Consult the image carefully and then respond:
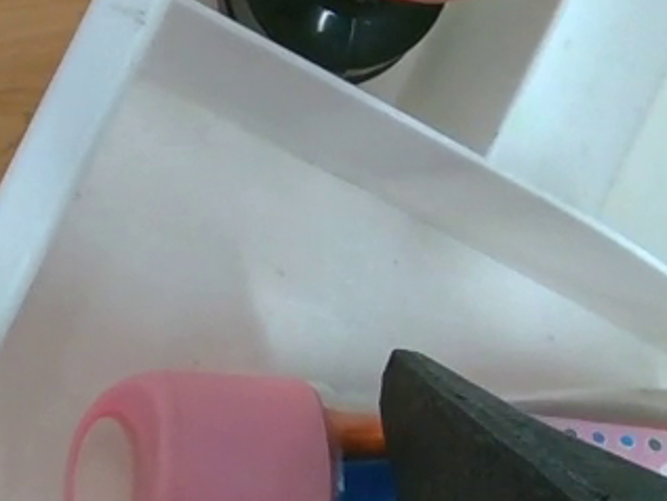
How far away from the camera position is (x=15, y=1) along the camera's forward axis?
35.9 cm

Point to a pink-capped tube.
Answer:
(209, 497)

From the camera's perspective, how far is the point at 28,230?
13.3 centimetres

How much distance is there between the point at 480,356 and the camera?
20.9 centimetres

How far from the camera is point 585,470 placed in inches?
4.07
